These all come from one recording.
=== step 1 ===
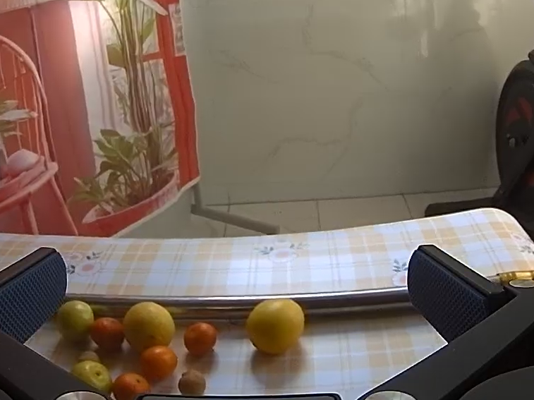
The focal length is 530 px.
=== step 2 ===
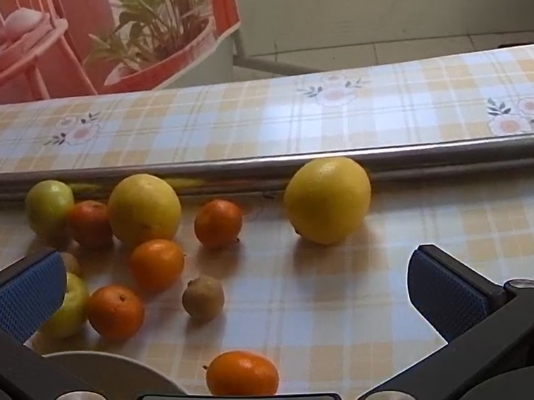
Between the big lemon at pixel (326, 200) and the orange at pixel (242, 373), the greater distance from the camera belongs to the big lemon.
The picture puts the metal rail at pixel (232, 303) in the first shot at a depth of 56.7 centimeters.
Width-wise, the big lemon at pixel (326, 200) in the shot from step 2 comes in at 6.3 centimeters.
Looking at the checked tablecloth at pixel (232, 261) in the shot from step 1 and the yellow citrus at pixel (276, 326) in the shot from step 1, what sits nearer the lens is the yellow citrus.
